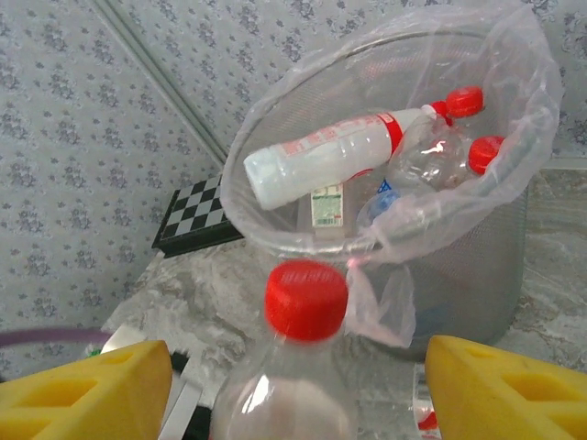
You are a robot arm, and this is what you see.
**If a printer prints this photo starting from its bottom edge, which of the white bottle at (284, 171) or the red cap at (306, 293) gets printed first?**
the red cap

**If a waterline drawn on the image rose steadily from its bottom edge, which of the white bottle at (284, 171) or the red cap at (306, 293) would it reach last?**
the white bottle

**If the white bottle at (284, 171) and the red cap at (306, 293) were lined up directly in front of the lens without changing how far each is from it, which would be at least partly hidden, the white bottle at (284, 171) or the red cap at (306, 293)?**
the white bottle

